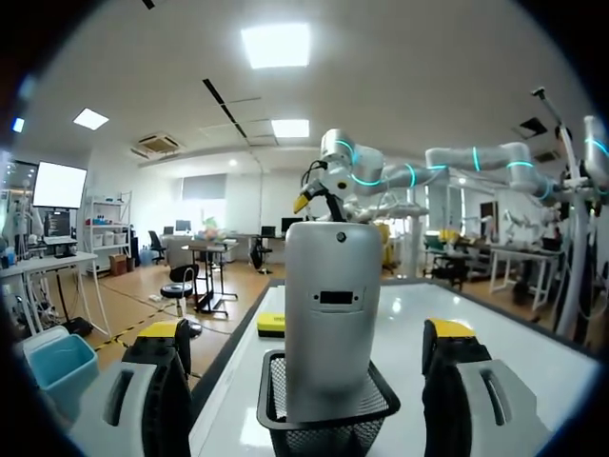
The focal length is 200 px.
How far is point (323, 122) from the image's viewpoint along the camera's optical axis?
112.16 inches

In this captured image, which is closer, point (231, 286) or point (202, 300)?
point (202, 300)

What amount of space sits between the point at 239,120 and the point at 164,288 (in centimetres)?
261.7

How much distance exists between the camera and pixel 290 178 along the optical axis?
4.665 meters

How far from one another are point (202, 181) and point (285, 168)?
87.68 inches

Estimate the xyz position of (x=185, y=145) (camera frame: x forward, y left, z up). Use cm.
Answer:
(324.3, 253.2, 184.4)

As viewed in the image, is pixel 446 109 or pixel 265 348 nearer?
pixel 265 348

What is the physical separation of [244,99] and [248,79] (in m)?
0.436

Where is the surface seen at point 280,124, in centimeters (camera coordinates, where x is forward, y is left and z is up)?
(282.8, 46.0, 176.4)

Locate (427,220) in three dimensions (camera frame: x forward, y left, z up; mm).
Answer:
(4372, -2929, 375)

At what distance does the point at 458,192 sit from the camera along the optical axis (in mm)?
3902

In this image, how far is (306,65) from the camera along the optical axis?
1527 millimetres

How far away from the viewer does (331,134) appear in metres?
0.599

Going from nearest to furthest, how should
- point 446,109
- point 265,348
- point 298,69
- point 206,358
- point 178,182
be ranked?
point 265,348, point 206,358, point 298,69, point 446,109, point 178,182

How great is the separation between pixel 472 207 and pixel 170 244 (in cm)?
706.9

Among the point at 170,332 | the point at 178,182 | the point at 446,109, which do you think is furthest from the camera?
the point at 178,182

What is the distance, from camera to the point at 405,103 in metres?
2.018

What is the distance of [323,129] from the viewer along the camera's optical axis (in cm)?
308.9

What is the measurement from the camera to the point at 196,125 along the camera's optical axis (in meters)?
2.563

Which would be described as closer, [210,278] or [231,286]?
[210,278]

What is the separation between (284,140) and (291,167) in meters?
1.167

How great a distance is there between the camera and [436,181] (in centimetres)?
67.6

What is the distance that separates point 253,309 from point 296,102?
2685mm
